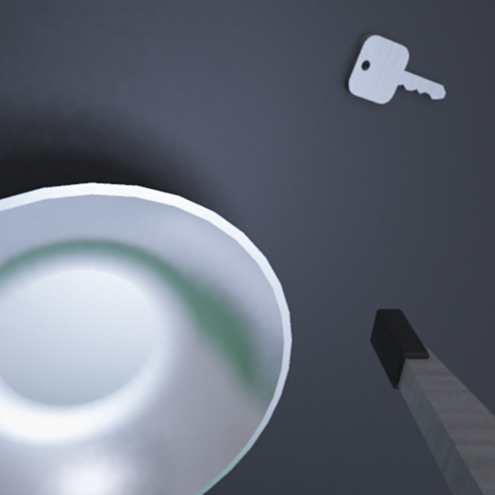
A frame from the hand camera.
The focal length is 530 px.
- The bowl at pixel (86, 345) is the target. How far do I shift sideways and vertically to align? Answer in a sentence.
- Move 0.039 metres left and 0.062 metres down.
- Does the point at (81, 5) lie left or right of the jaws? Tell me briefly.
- Hmm, left.
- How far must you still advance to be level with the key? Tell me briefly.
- The key: 0.111 metres.
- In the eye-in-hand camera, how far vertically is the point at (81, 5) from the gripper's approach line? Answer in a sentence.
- I'd say 0.064 metres up.
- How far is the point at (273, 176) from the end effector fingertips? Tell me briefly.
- About 0.107 metres straight-line.
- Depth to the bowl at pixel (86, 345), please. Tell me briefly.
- Estimated at 0.215 metres.
